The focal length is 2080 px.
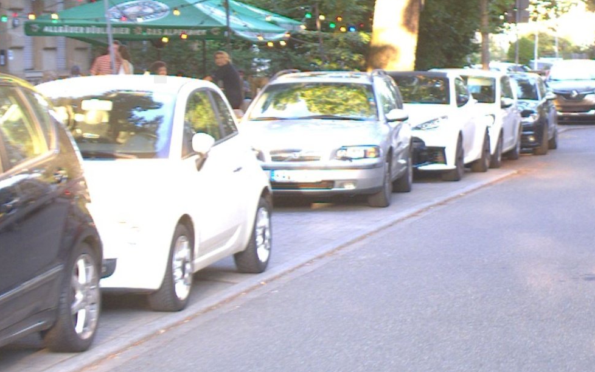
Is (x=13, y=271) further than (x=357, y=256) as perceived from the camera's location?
No

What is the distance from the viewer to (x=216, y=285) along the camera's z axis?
14347 mm

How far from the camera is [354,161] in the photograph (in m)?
21.6

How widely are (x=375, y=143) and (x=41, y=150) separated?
11005mm

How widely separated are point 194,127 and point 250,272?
1.73 m

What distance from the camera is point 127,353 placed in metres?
11.6

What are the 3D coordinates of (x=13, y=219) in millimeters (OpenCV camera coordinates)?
(-1376, 161, 10092)

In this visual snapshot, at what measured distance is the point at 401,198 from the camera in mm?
22303

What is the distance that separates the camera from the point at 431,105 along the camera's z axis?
2741 cm

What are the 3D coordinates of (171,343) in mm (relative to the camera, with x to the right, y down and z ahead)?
(-707, 876, 11756)

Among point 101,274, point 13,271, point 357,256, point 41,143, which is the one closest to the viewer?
point 13,271

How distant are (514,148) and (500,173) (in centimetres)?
437

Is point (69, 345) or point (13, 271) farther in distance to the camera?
point (69, 345)

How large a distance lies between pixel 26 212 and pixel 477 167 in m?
18.0

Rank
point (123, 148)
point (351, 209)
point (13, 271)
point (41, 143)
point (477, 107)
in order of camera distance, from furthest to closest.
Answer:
point (477, 107), point (351, 209), point (123, 148), point (41, 143), point (13, 271)

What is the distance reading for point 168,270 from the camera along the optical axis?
13077mm

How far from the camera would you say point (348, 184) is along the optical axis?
71.4ft

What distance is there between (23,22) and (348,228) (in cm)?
2713

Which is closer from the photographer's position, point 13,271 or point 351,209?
point 13,271

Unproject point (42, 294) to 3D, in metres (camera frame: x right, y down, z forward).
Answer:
(-1.39, 0.59, 11.43)

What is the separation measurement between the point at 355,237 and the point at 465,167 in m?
9.70

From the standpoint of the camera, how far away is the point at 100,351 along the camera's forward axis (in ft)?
37.5

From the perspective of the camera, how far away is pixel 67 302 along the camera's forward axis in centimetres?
1118
